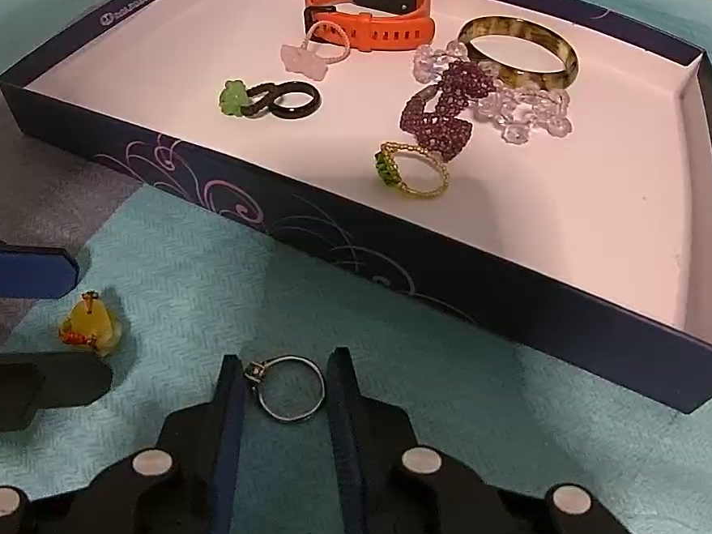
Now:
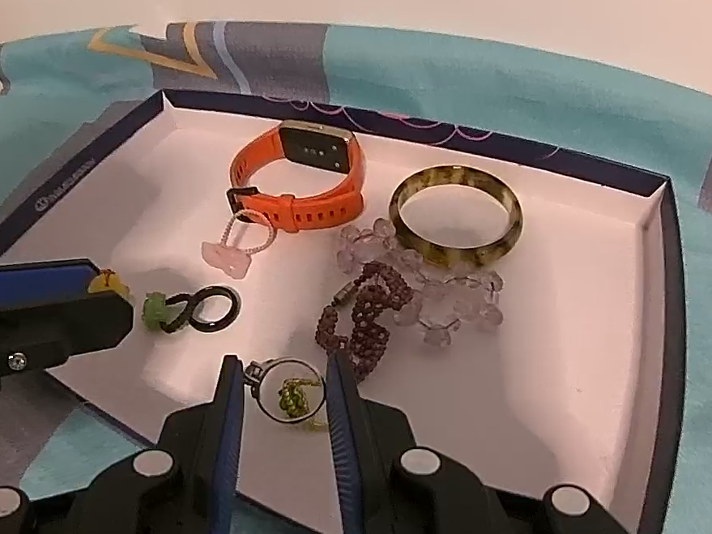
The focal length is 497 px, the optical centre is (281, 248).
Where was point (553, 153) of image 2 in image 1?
[604, 15]
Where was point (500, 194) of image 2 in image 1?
[555, 46]
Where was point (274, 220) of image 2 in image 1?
[351, 35]
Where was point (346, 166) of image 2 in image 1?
[414, 6]
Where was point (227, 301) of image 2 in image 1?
[307, 97]
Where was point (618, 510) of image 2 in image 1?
[697, 298]
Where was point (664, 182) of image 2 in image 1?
[701, 54]
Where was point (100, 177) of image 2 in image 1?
[164, 5]
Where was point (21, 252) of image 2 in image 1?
[81, 59]
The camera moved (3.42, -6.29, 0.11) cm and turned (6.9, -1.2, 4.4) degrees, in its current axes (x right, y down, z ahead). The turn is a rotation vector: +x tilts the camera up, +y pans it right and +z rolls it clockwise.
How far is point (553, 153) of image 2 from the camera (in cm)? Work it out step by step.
In image 1: (604, 15)
Lens distortion: too large to triangulate
Estimated depth ≈ 20.2 cm
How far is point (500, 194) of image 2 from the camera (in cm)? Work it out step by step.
In image 1: (555, 46)
Lens distortion: too large to triangulate
Estimated depth ≈ 22.0 cm
